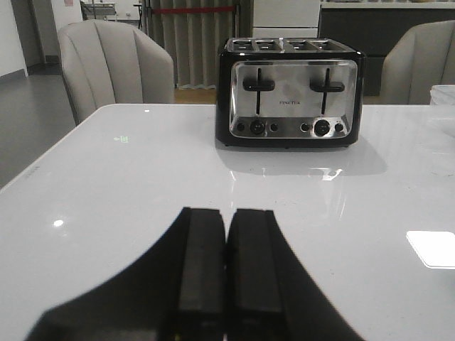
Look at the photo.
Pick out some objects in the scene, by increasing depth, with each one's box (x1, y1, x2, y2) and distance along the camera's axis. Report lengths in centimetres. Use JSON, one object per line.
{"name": "black silver toaster", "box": [216, 38, 365, 147], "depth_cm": 60.6}
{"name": "beige chair", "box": [58, 20, 174, 124], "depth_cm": 152.0}
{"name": "beige chair", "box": [380, 21, 455, 104], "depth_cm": 164.7}

